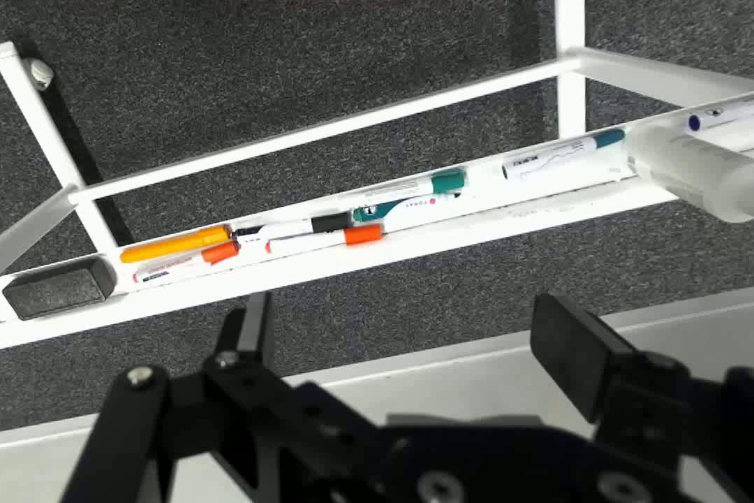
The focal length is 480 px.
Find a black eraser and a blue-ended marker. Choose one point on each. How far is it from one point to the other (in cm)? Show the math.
Black eraser: at (70, 285), depth: about 58.2 cm
Blue-ended marker: at (535, 161), depth: about 57.7 cm
Offset across the image: about 58.3 cm
Depth offset = 58.2 - 57.7 = 0.5 cm
Total distance = sqrt(offset across the image^2 + depth offset^2) = sqrt(58.3^2 + 0.5^2) = 58.3 cm
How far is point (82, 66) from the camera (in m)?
1.228
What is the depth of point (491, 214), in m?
0.577
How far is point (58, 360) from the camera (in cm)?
170.8
